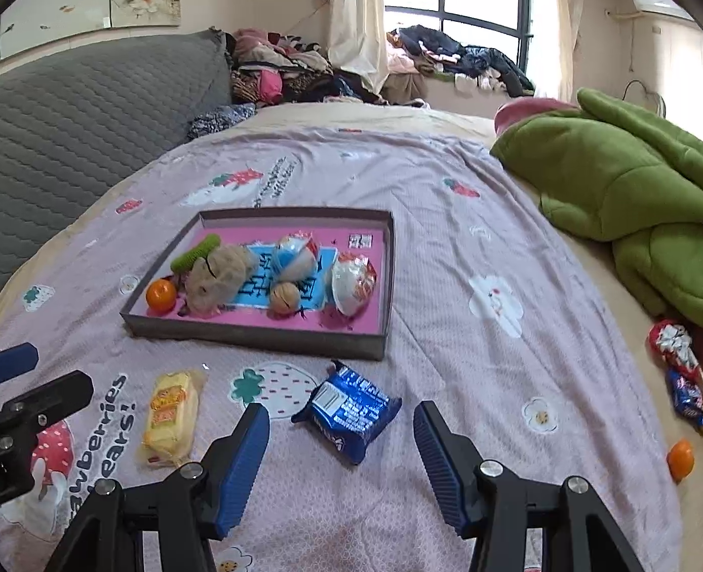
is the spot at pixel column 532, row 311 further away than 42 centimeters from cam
no
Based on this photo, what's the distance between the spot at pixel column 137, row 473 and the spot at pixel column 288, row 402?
14.7 centimeters
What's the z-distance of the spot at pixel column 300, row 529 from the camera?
15.6 centimeters
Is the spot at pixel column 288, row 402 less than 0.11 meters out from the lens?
no
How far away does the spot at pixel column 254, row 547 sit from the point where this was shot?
14.1 centimeters
